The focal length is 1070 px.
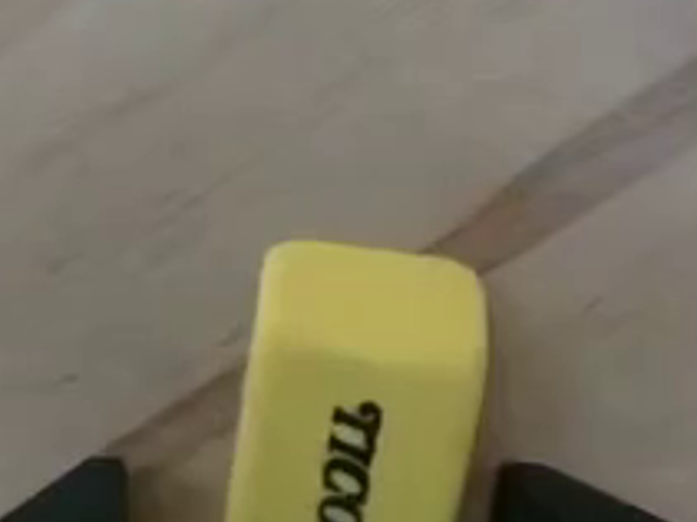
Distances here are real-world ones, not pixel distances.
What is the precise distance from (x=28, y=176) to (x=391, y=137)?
1.44 inches

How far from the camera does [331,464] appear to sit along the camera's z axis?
0.330 ft

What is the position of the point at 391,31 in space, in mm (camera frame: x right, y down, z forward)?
(4, -22, 106)

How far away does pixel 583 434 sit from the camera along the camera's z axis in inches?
4.50

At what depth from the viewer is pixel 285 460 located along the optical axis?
0.331ft

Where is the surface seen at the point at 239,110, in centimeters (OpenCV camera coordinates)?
(-1.1, -1.5, 10.6)

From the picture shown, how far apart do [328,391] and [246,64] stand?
0.108 feet

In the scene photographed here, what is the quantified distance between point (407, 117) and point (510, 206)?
0.014 meters

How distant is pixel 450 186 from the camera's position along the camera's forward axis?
10.9 centimetres

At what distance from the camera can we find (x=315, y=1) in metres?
0.105

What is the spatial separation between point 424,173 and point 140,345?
0.110 feet

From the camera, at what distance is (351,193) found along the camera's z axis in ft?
0.355

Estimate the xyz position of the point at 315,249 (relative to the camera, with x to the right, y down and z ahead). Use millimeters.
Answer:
(-4, -1, 105)

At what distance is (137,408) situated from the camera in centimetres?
11.0

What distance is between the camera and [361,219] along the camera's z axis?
10.9 cm

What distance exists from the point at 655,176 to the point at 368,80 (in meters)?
0.030

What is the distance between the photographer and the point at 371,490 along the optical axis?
0.332 ft
